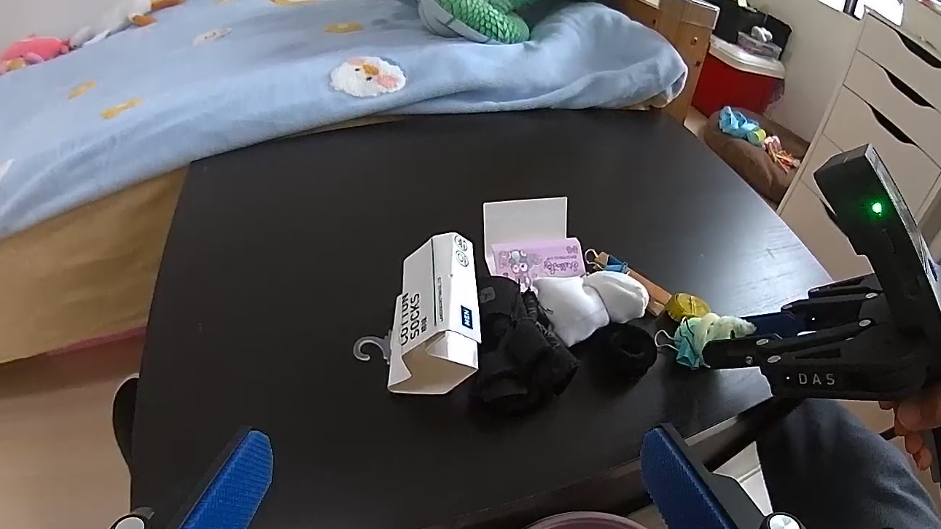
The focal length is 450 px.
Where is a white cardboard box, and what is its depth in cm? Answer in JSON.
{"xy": [437, 312], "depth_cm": 21.3}
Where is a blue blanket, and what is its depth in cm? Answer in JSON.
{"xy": [271, 52], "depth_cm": 53.9}
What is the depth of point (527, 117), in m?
0.466
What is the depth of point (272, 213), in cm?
34.5
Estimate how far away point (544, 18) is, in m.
0.562
